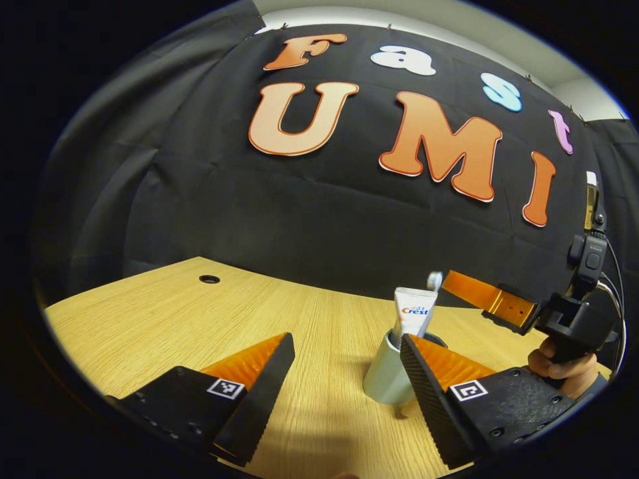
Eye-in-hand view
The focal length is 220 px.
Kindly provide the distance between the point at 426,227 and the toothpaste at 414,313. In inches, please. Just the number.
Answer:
17.7
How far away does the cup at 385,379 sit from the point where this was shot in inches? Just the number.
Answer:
7.7
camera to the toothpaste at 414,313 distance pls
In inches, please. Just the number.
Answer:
7.6
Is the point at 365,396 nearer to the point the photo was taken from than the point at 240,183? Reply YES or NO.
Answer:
YES
